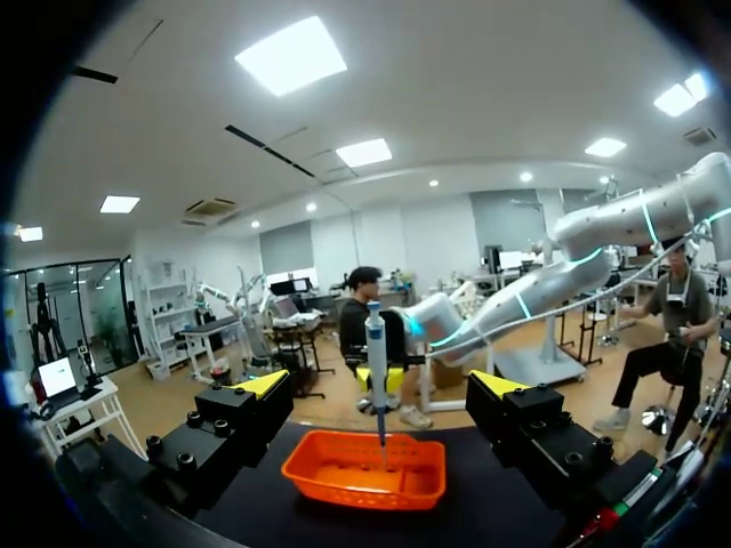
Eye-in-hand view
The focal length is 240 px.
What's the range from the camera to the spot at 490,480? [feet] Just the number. 1.1
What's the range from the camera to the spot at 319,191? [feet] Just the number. 11.9
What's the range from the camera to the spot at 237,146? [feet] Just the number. 6.1
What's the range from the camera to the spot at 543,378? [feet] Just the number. 5.3
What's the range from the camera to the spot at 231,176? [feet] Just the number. 8.0
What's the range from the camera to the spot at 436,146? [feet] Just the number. 8.9
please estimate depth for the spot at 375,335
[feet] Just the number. 1.0
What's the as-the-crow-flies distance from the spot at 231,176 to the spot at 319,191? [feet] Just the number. 4.9
